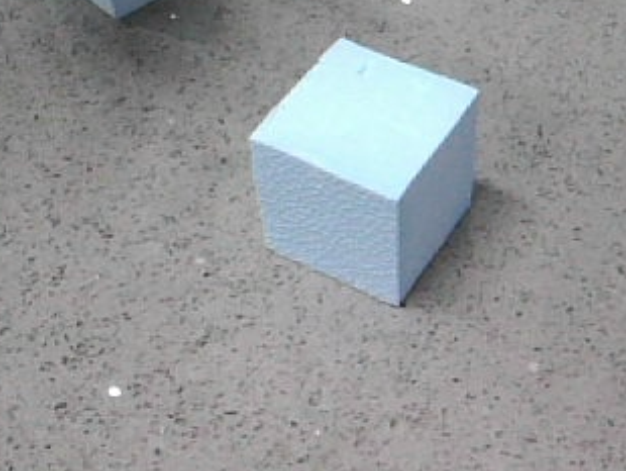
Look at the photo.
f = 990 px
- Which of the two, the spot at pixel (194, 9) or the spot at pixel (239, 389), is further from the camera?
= spot at pixel (194, 9)
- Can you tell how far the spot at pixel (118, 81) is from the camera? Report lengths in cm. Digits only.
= 46.0
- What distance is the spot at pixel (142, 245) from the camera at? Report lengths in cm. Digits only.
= 39.6
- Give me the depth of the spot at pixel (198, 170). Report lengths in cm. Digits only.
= 42.1
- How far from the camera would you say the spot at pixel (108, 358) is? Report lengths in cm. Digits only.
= 36.2
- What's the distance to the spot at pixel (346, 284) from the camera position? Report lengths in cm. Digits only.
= 37.7
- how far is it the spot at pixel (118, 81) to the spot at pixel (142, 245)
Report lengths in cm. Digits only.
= 9.8
